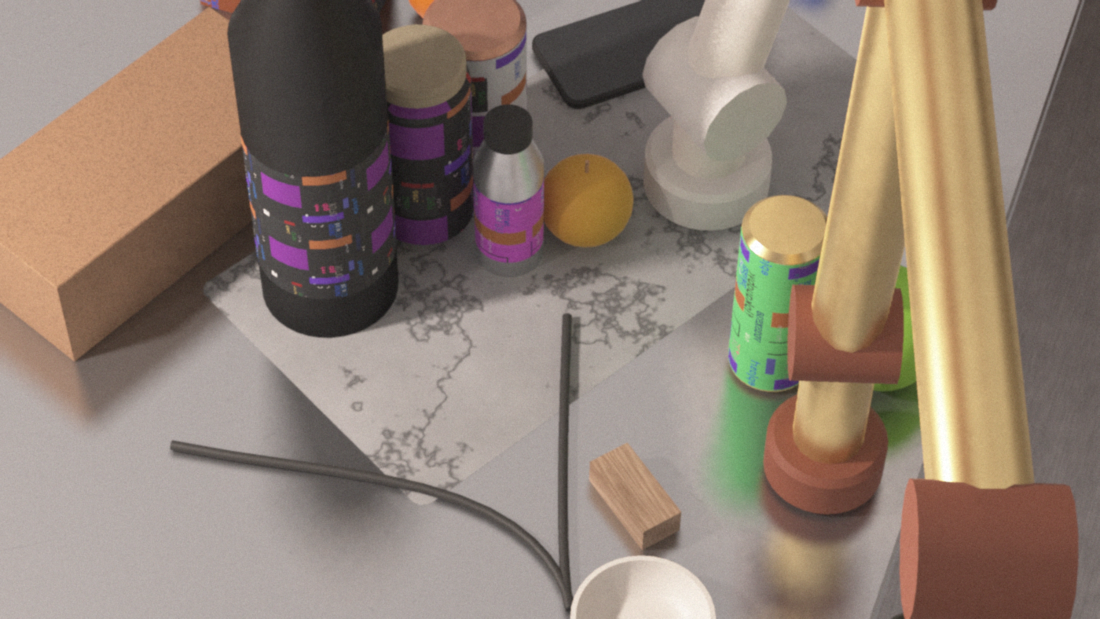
Need depth of the box located at (124, 190) from the camera. No need to be exact. Spell it out. -> One hundred fifty-four centimetres.
Between the jar located at (429, 133) and the surface at (869, 195), which is at greater depth? -> The jar located at (429, 133).
Guess how far the bottle located at (508, 194) is from the lens. No need to be exact. Spell it out. -> One hundred fifty-three centimetres.
the surface at (404, 7) or the surface at (629, 445) nearer to camera -> The surface at (629, 445).
Which has the larger distance to the camera, the surface at (521, 125) or the surface at (560, 17)? -> The surface at (560, 17).
